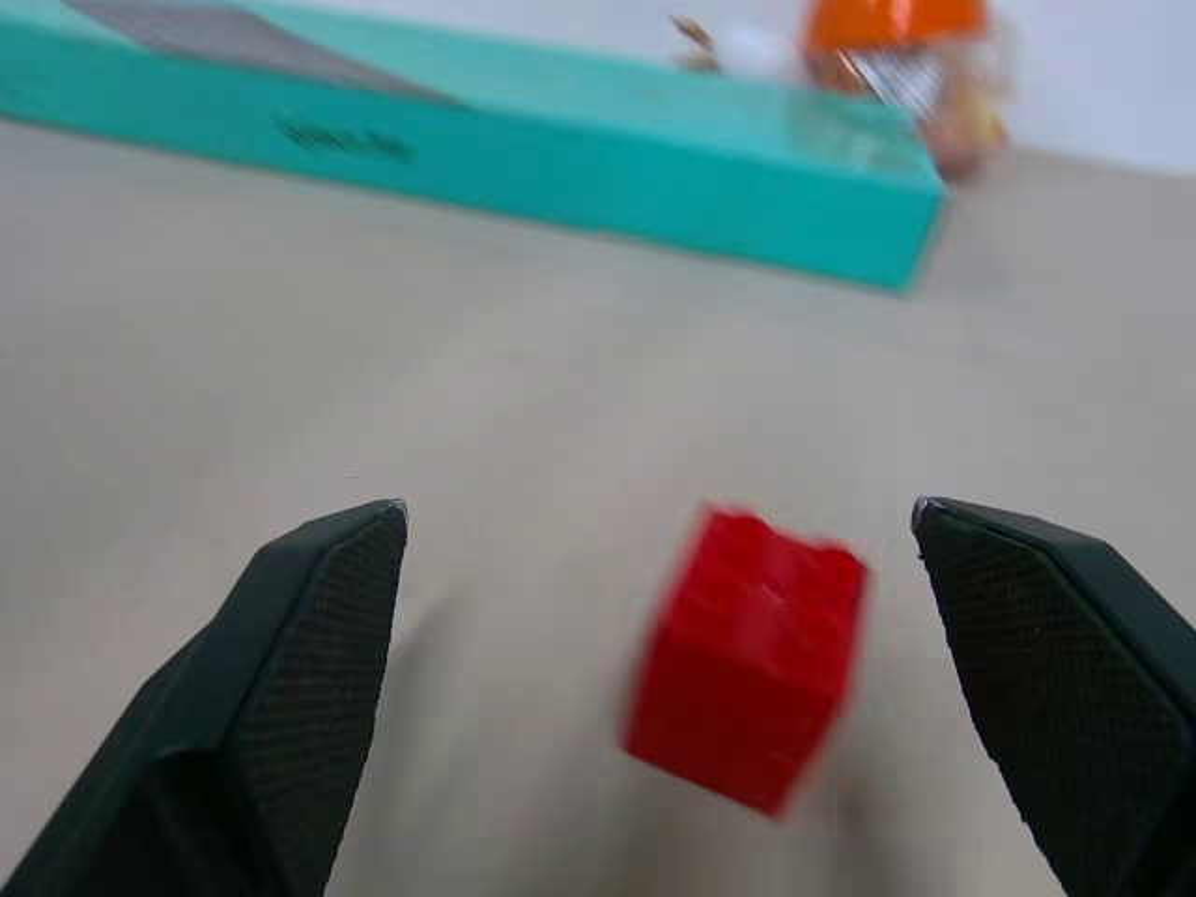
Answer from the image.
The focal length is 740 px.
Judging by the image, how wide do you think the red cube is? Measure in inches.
Roughly 1.1 inches.
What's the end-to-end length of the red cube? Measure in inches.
Roughly 1.7 inches.
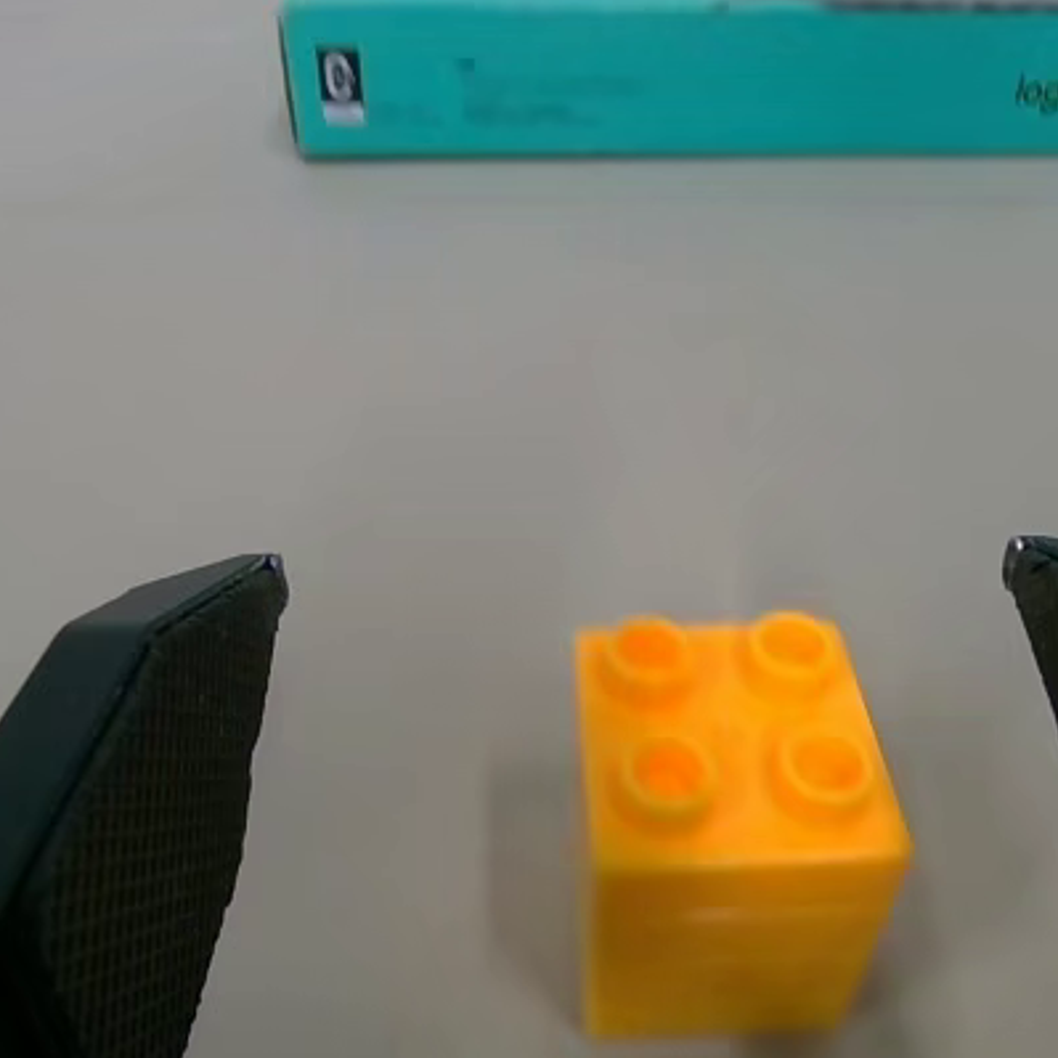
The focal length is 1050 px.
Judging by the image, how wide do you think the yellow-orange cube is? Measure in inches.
Roughly 1.2 inches.
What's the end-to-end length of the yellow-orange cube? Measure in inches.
Roughly 1.8 inches.
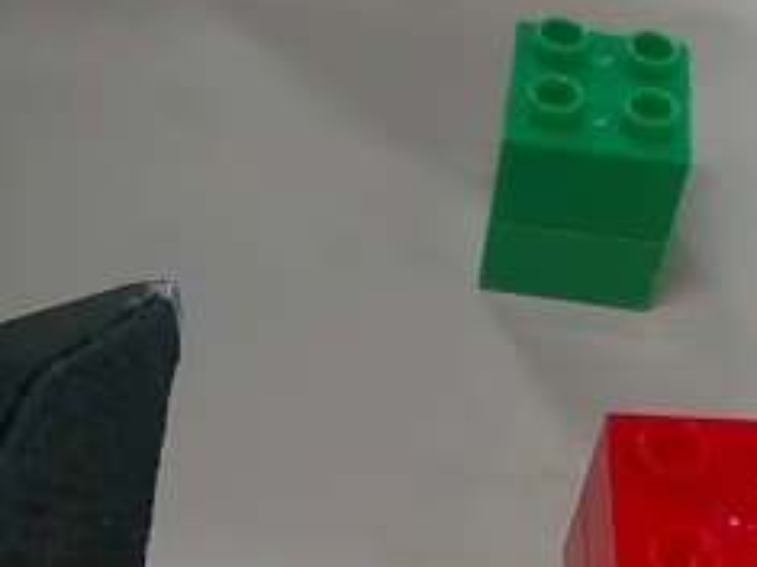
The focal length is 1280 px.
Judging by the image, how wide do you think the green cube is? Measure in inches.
Roughly 1.2 inches.
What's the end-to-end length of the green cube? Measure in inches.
Roughly 1.8 inches.
